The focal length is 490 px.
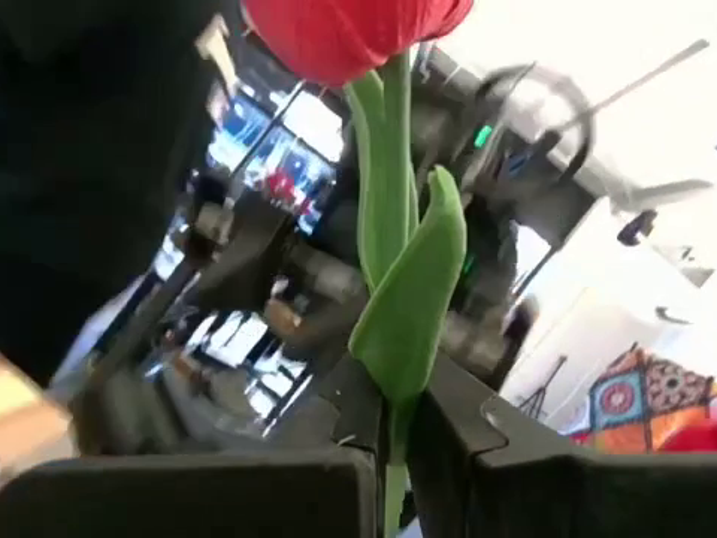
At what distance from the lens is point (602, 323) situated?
13.301 ft

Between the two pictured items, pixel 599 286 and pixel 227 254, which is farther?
pixel 599 286

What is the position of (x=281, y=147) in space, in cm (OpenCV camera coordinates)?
(-71.0, -111.7, 443.5)

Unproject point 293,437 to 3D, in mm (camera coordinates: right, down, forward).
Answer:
(-8, 22, 62)

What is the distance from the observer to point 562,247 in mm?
4584

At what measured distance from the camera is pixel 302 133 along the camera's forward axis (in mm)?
4448

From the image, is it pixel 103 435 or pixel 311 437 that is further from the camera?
pixel 103 435

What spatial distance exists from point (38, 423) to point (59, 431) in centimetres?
1.9

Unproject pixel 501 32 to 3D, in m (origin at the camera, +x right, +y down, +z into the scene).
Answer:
(1.057, -1.760, 3.615)

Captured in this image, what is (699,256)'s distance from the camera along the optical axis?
160.83 inches

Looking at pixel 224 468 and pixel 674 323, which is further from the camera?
pixel 674 323

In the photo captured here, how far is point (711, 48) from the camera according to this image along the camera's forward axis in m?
2.67

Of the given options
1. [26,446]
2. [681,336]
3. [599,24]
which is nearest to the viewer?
[26,446]

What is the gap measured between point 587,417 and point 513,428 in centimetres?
331.7

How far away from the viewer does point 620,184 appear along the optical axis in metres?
4.18

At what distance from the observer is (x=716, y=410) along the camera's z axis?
91.97 inches

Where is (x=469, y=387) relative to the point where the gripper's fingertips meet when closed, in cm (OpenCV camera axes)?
(1.0, -0.1, -3.2)

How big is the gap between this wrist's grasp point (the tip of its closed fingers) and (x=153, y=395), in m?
0.24

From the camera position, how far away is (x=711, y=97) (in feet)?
9.51

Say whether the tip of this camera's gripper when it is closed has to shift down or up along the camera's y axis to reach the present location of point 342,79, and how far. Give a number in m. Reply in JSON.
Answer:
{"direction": "up", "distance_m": 0.054}

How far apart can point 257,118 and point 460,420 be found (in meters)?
4.67

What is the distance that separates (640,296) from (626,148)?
47.99 inches

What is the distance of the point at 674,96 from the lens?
3.09m

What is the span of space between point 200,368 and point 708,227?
12.892ft

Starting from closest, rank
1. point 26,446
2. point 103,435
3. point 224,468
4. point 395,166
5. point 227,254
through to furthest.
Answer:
point 224,468, point 395,166, point 227,254, point 103,435, point 26,446

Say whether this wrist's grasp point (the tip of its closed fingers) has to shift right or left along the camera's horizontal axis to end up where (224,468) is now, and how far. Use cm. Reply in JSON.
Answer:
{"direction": "left", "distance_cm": 1.7}

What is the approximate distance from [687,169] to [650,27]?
3.853 ft
